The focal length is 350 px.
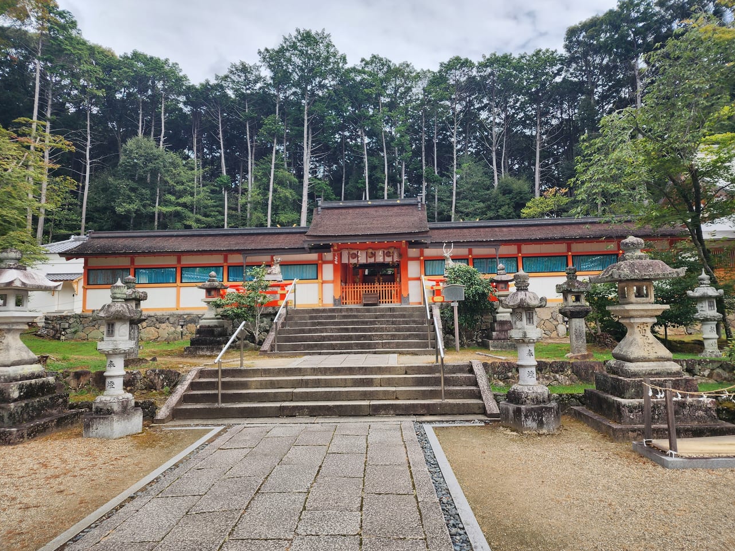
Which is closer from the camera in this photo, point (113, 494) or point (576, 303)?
point (113, 494)

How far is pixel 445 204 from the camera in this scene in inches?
1288

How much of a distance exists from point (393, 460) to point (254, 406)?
300 cm

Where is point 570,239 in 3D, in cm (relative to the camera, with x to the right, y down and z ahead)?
(833, -149, 1431)

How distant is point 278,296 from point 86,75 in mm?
30588

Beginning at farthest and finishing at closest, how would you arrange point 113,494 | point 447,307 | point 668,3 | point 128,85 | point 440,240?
point 128,85
point 668,3
point 440,240
point 447,307
point 113,494

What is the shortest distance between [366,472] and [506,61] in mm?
40427

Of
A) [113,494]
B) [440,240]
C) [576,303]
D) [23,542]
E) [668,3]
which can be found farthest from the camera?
[668,3]

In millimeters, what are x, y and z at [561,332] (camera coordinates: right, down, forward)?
(7604, 2225, 13638)

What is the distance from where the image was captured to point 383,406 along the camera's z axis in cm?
589

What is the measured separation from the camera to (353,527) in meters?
2.68

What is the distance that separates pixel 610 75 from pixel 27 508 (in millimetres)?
42594

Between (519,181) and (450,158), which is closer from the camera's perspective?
(519,181)

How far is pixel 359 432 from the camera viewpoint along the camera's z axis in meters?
4.97

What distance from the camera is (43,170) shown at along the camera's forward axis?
14.2 meters

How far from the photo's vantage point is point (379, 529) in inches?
104

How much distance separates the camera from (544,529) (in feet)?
8.83

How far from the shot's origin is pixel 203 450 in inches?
175

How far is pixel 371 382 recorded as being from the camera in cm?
660

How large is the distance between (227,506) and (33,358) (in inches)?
195

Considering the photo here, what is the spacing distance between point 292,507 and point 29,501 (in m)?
2.63

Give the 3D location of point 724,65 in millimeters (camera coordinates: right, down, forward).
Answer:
(10527, -6189, 10290)

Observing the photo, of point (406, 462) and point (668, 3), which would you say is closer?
point (406, 462)
